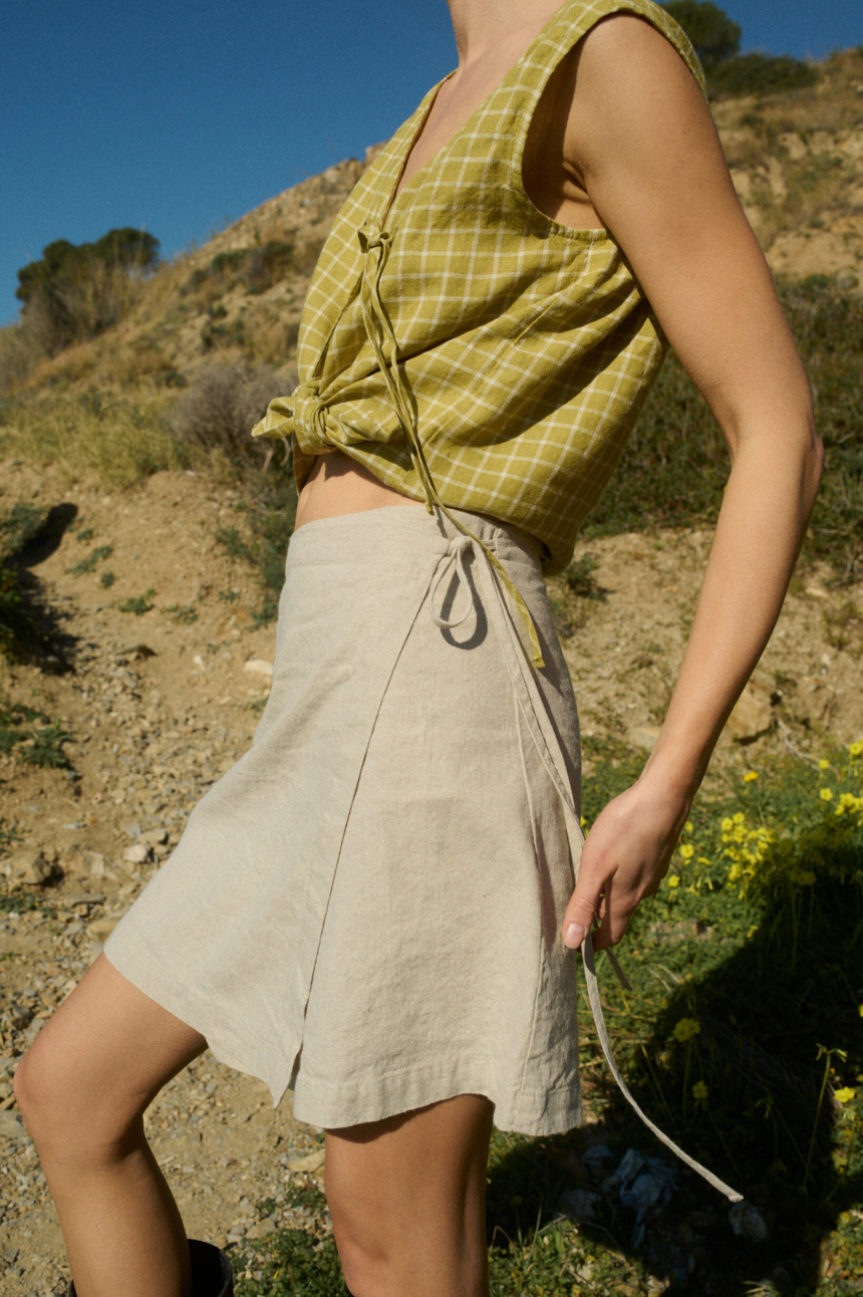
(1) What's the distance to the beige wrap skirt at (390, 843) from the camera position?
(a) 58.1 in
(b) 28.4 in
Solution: b
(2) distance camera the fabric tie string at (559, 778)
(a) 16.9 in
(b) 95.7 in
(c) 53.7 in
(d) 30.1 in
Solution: d
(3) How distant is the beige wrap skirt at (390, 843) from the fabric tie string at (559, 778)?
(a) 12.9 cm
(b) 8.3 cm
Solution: a
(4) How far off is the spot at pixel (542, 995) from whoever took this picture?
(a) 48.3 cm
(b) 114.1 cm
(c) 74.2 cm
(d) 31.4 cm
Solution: c
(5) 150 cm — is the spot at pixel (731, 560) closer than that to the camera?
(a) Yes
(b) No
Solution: a
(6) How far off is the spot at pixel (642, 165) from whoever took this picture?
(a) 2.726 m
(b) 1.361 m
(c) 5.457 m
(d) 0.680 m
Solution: d
